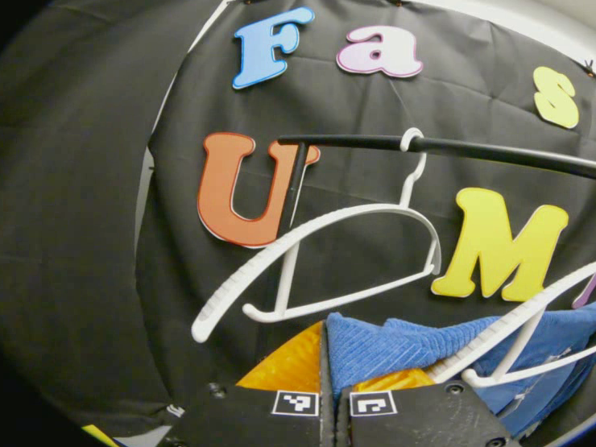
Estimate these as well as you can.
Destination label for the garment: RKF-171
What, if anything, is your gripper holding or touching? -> It seems to be touching or holding the blue ribbed fabric.
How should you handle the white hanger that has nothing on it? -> Grip it firmly, lift its hook clear
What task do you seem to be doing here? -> Hanging clothes on a rail
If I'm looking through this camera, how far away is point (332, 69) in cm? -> 51.6cm
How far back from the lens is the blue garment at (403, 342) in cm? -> 9.9cm
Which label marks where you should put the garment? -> RKF-171
